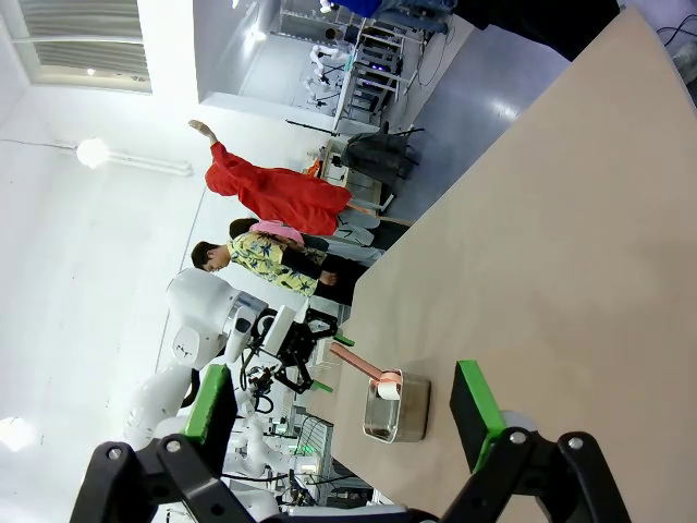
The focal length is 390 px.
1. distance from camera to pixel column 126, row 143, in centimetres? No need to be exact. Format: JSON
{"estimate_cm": 411}
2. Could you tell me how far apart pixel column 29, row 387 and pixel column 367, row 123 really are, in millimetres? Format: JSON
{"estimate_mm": 5285}
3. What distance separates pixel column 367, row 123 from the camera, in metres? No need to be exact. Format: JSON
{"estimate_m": 4.61}
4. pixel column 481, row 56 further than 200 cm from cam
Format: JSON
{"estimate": true}
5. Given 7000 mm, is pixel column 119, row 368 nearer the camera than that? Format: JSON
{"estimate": true}
